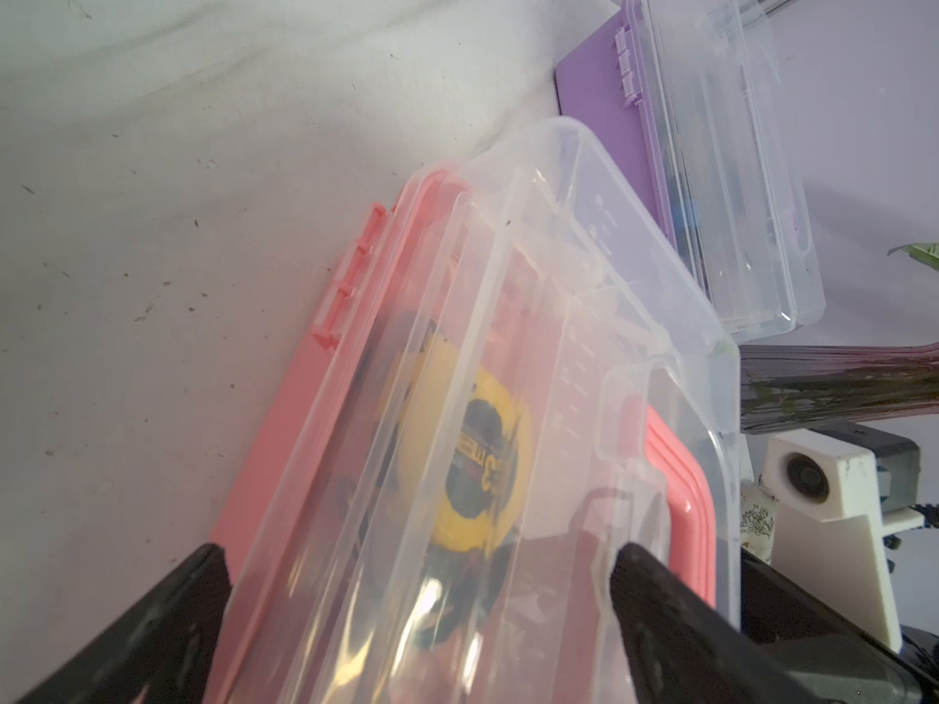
1. What lateral offset separates the purple toolbox at [599, 102] from the gripper's fingertips? No need to be exact. Don't use digits.
right fourteen centimetres
2. Measured only along the gripper's pointing direction, how far away from the fingertips is the purple toolbox at [599, 102]? No need to be exact. Don't use digits.
thirty-two centimetres
